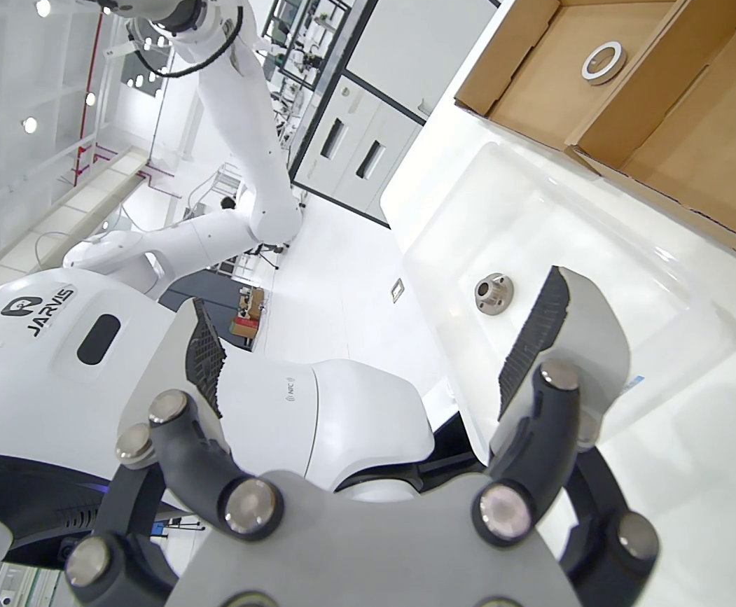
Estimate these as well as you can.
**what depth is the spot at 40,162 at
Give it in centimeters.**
Relative to the camera, the spot at 40,162 sits at a depth of 465 centimeters.

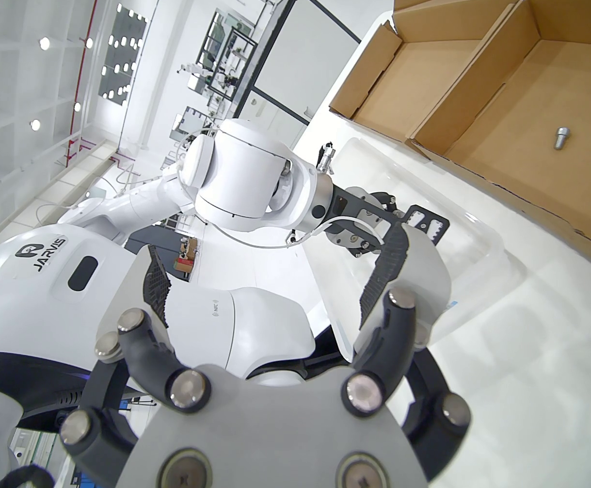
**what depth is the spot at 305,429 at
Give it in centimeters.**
Relative to the camera, the spot at 305,429 sits at a depth of 5 centimeters.

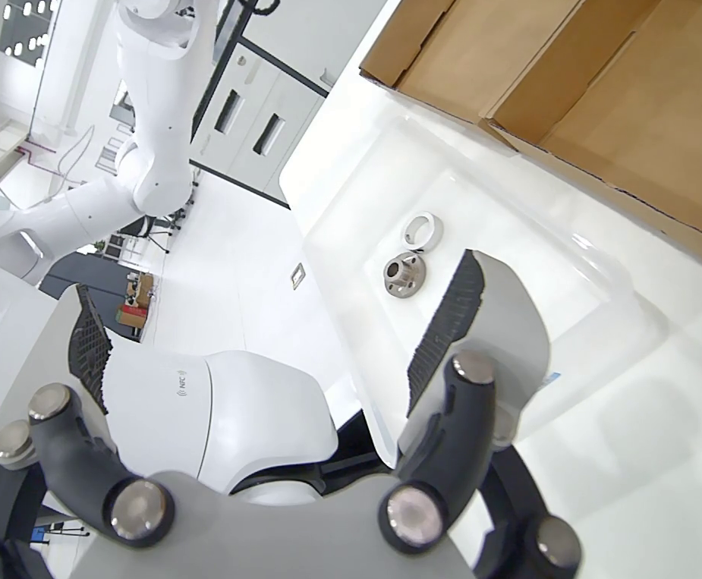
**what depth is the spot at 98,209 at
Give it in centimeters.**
Relative to the camera, the spot at 98,209 sits at a depth of 45 centimeters.

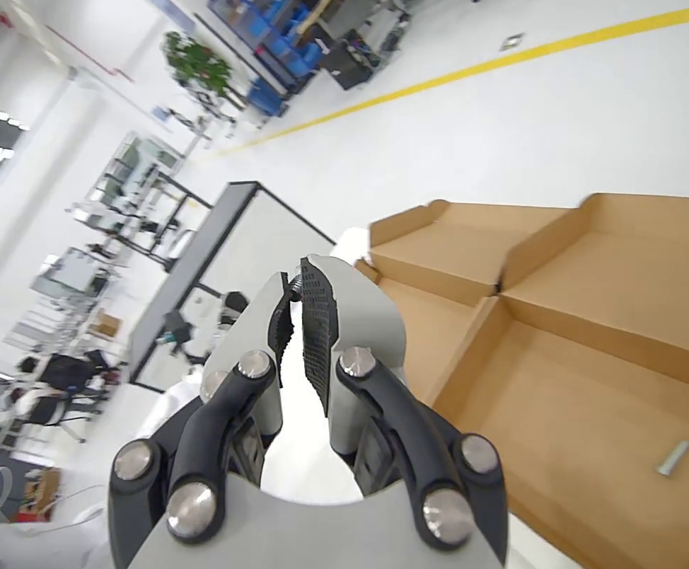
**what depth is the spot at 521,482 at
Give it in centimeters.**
Relative to the camera, the spot at 521,482 sits at a depth of 40 centimeters.

